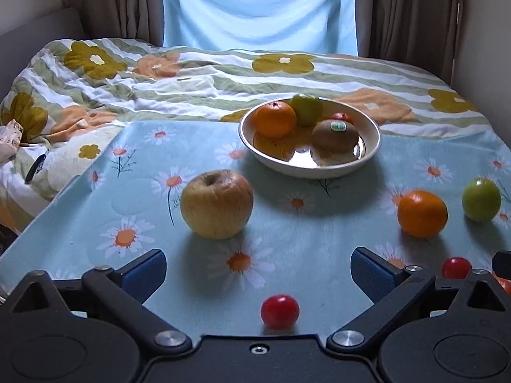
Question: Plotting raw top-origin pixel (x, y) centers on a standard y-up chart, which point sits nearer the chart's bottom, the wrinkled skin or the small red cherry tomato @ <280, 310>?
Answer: The wrinkled skin

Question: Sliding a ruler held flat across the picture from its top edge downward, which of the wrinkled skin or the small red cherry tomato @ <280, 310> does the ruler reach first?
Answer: The wrinkled skin

